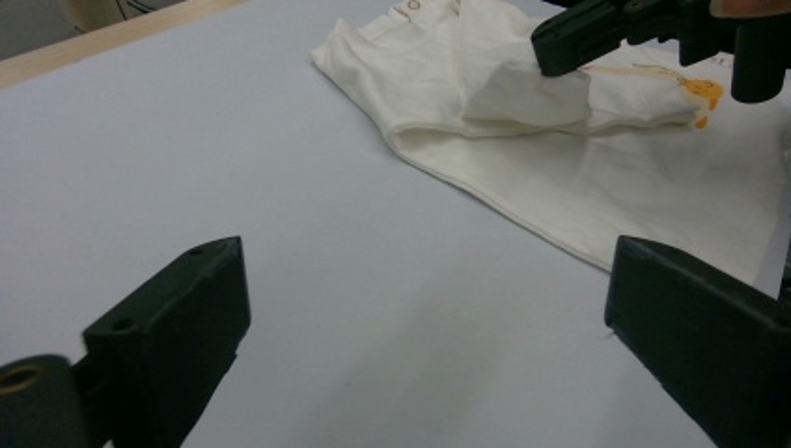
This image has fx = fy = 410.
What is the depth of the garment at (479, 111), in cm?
29.1
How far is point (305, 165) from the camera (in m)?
0.266
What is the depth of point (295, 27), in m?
0.392
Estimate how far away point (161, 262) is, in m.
0.214
